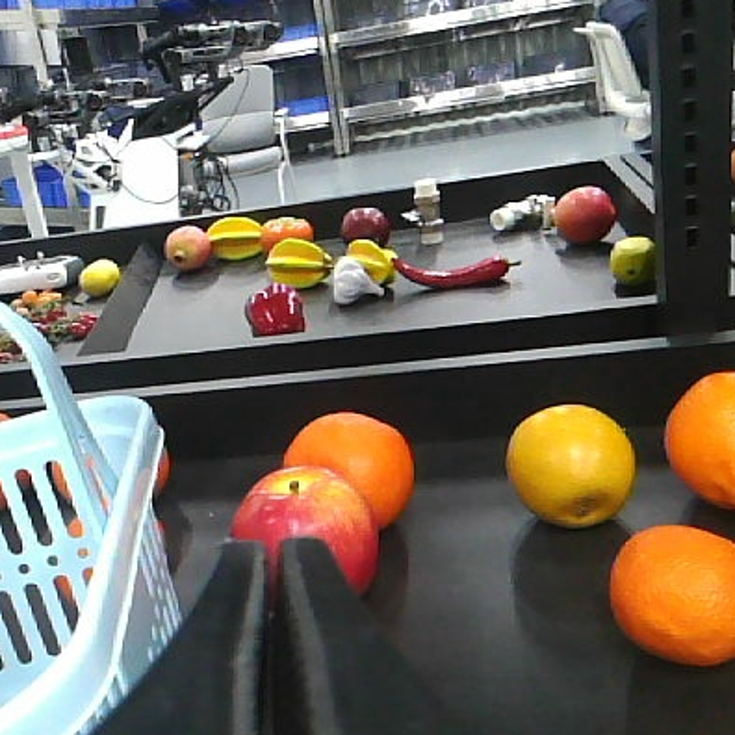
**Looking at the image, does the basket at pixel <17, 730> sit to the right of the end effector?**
No.

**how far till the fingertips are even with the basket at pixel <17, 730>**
116 mm.

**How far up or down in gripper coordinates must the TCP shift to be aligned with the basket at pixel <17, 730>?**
120 mm down.

